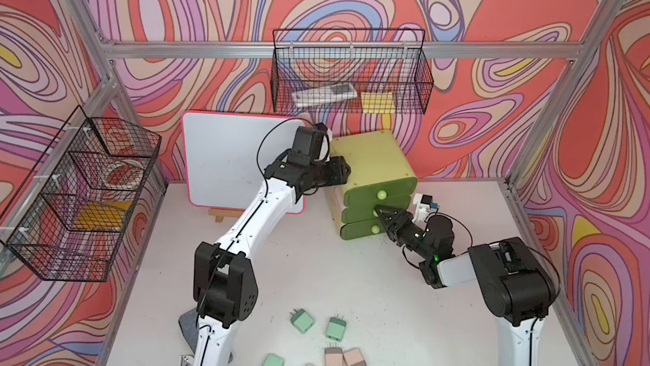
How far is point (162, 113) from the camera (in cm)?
106.0
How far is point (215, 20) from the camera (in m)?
0.879
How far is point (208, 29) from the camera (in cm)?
89.1
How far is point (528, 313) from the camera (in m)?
0.611
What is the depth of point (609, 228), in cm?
84.0
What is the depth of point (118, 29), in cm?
88.2
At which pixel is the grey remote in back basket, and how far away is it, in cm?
(324, 94), 90.5 cm
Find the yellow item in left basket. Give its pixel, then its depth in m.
(92, 215), 0.727 m
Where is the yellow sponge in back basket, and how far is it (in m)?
(385, 101), 0.927 m
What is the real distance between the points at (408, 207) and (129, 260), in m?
0.816
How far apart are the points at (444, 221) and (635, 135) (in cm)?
42.7
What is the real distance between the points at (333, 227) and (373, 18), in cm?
55.4
